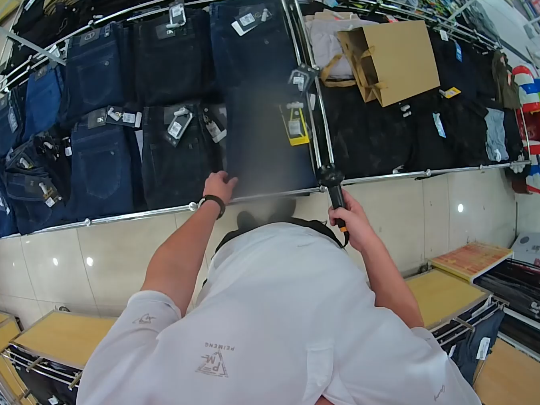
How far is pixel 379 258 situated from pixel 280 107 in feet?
1.51

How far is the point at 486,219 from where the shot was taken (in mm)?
1909

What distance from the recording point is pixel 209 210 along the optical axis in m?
0.55

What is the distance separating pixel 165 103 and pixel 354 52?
62.7 cm

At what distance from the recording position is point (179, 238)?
1.415ft

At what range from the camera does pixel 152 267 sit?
36.7 centimetres

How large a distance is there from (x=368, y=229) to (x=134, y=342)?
0.47 m

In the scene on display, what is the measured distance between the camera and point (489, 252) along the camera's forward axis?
1.37 meters

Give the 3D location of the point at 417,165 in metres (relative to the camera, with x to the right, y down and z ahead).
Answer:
(0.548, -0.137, 0.789)

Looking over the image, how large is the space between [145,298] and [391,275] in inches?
17.49

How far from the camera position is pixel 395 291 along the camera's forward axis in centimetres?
41.9

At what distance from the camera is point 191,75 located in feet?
2.18

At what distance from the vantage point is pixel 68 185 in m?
0.65

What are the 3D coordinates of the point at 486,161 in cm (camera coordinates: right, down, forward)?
(102.8, -19.5, 81.2)

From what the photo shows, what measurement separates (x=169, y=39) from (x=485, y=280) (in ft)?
6.99

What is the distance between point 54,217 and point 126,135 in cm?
40.0

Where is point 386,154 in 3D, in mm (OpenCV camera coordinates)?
(393, -161, 755)

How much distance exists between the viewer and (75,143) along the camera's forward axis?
0.62 m
